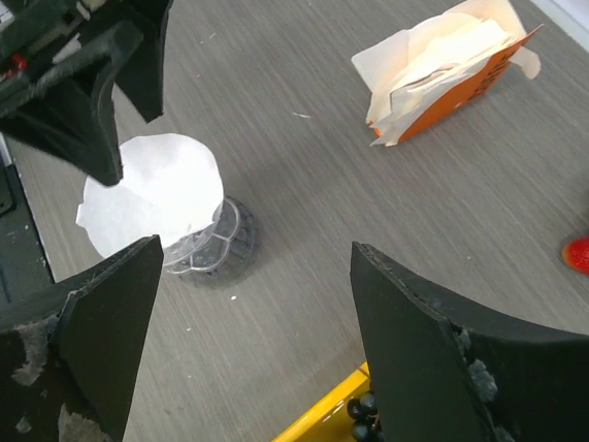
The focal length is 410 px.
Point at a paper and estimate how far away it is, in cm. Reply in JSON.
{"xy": [169, 193], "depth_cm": 30.3}
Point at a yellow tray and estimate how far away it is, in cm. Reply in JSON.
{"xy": [325, 423], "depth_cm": 37.4}
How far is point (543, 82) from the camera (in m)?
0.48
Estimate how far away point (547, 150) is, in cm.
45.1
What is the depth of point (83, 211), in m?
0.30
